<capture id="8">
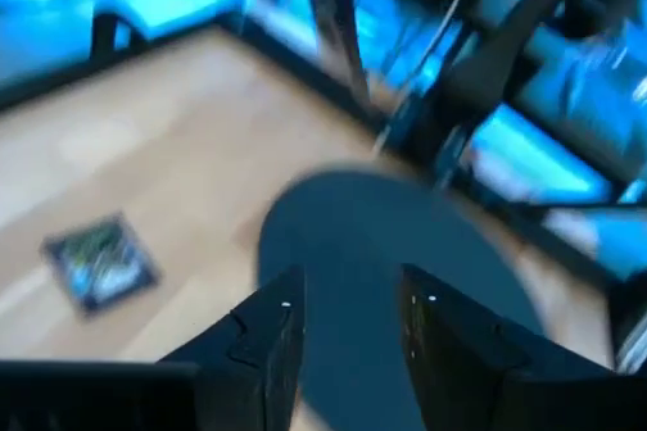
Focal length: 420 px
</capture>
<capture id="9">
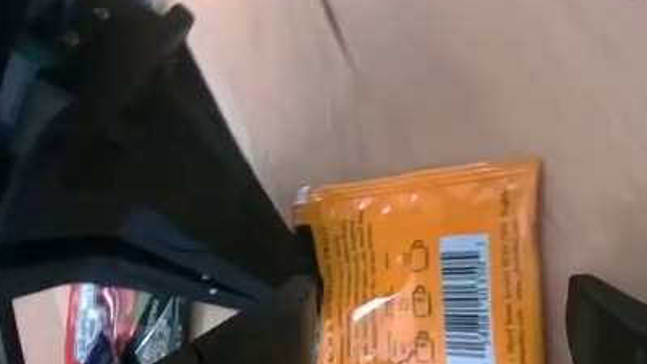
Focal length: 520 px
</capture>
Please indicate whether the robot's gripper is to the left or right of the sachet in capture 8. right
